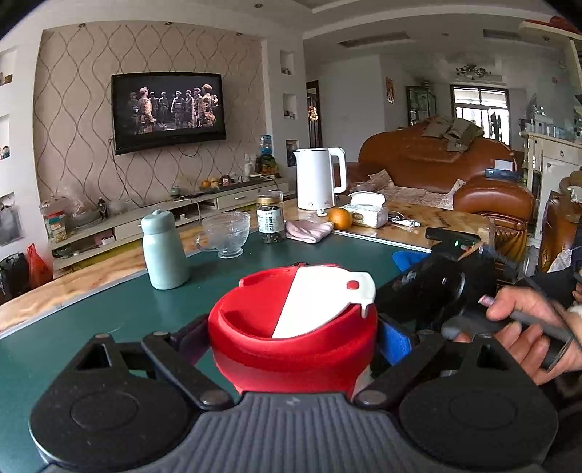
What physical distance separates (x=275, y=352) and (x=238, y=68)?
3.523 meters

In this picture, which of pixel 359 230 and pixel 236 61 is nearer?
pixel 359 230

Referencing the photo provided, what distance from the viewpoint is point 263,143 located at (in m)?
3.360

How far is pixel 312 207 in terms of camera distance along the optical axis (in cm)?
109.4

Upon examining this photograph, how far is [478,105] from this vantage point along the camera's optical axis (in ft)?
13.495

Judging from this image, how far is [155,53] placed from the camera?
6.128 feet

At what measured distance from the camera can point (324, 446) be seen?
0.159ft

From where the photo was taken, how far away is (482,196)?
1331 millimetres

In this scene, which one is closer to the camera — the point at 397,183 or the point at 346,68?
the point at 397,183

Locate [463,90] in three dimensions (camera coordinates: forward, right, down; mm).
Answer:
(4179, 3648, -3534)

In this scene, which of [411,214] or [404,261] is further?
[411,214]

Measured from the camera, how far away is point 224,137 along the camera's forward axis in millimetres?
2756

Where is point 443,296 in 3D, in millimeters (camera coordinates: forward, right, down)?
(210, 131, 37)

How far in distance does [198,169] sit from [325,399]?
3015 millimetres

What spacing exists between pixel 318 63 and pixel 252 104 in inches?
85.50

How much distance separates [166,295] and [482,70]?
581.3cm

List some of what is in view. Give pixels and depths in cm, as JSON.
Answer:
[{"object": "green table", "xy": [108, 302], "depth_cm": 46.3}]

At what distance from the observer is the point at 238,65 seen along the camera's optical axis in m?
2.673
